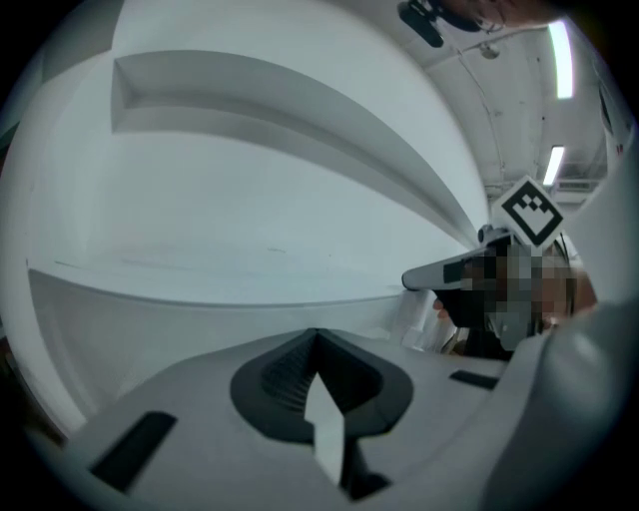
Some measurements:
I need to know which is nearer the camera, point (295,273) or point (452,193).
Point (295,273).

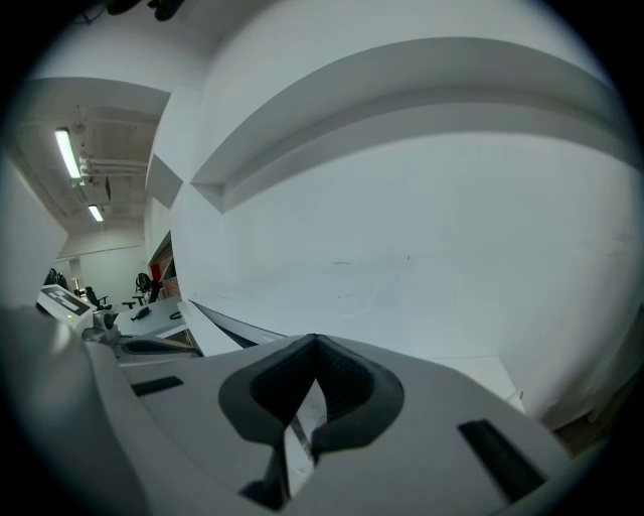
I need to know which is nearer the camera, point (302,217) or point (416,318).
Point (416,318).

